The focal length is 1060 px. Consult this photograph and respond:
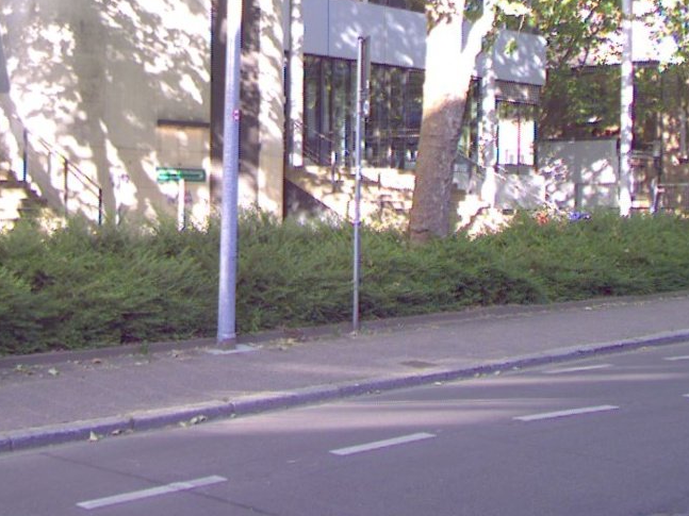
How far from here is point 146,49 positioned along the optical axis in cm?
1956

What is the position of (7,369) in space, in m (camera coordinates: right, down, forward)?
(-2.85, 0.92, 8.72)

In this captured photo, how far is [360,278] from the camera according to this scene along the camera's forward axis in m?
12.2

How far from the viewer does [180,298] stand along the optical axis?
10611 mm

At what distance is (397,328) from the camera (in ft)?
40.1

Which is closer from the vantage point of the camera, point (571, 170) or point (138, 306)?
point (138, 306)

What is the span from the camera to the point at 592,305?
15468mm

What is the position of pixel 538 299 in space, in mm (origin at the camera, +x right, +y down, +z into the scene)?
(2613, 528, 15056)

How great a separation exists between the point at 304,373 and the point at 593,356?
3577 millimetres

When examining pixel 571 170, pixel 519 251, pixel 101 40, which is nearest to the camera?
pixel 519 251

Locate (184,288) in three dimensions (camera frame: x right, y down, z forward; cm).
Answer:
(-167, 32, 1092)

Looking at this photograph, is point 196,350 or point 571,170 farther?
point 571,170

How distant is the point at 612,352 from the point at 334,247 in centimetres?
348

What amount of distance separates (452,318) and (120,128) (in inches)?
340

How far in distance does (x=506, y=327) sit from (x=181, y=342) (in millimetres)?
4288

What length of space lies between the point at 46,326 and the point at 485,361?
4217 millimetres

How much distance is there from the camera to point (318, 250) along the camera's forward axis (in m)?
12.9

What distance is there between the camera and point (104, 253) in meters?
11.2

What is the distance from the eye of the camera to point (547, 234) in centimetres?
1697

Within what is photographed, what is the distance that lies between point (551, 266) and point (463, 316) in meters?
2.86

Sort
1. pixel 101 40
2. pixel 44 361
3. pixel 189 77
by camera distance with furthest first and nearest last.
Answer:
pixel 189 77 → pixel 101 40 → pixel 44 361

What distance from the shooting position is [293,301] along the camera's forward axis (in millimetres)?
11705
